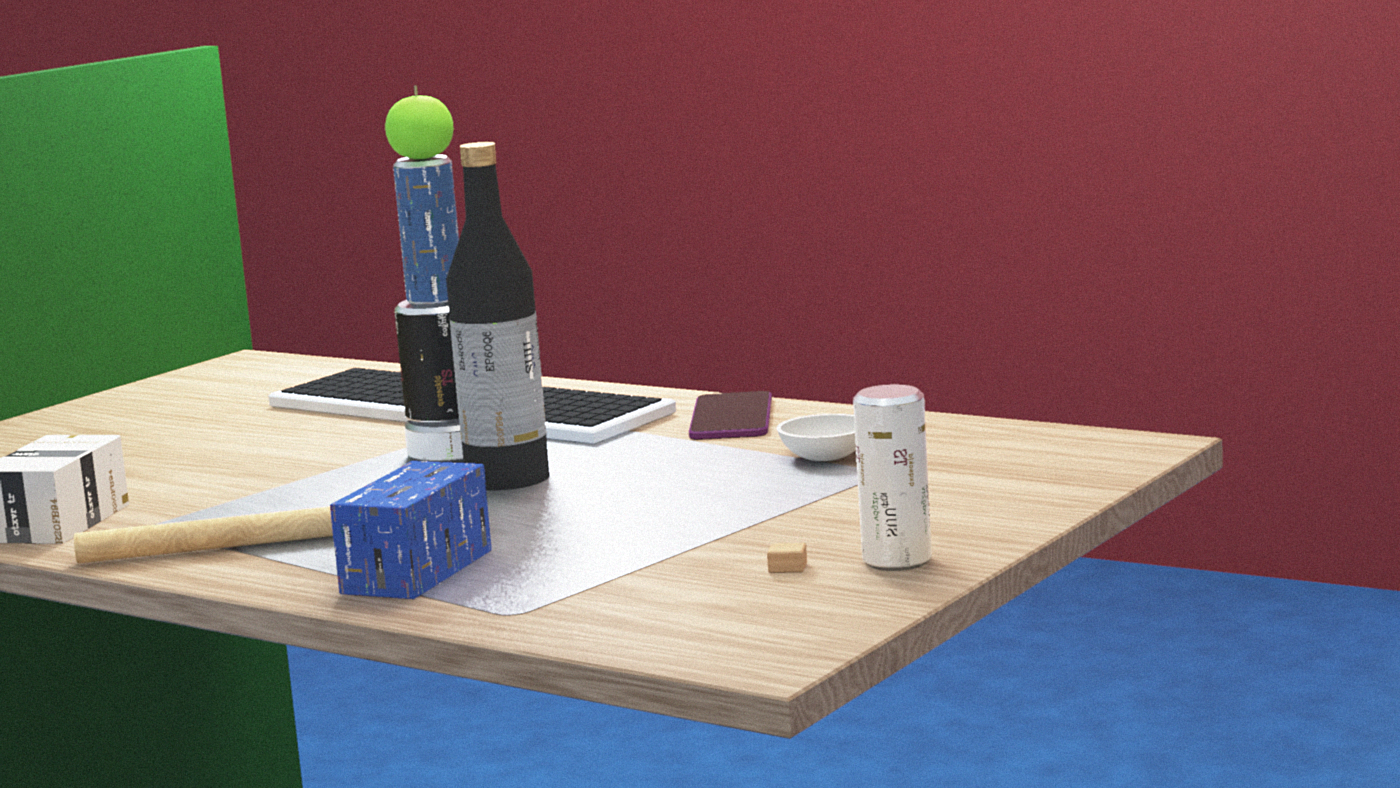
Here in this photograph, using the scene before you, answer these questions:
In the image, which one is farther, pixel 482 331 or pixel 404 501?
pixel 482 331

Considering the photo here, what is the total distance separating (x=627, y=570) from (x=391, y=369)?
85.7cm

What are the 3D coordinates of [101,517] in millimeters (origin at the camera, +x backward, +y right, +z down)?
(-2101, -526, 109)

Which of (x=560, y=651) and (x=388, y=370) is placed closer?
(x=560, y=651)

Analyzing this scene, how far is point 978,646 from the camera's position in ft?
12.980

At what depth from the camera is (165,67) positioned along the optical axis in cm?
267.3

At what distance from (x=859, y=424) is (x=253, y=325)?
12.287 feet

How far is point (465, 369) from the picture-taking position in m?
2.091

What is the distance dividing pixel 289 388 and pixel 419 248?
384mm

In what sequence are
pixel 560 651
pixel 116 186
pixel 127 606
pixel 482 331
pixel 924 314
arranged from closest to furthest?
pixel 560 651
pixel 127 606
pixel 482 331
pixel 116 186
pixel 924 314

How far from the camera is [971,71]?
428.1 cm

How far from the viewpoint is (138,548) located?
6.450 ft

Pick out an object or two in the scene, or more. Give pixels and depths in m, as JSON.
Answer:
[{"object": "box", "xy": [60, 488], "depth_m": 2.035}, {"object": "block", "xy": [787, 557], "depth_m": 1.815}]

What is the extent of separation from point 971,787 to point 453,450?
1.421 m

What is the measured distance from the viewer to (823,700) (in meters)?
1.591

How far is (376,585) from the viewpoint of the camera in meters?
1.825

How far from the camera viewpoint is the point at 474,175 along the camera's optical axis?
81.38 inches

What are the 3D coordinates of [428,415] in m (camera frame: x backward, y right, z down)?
(-2.208, -0.251, 0.020)
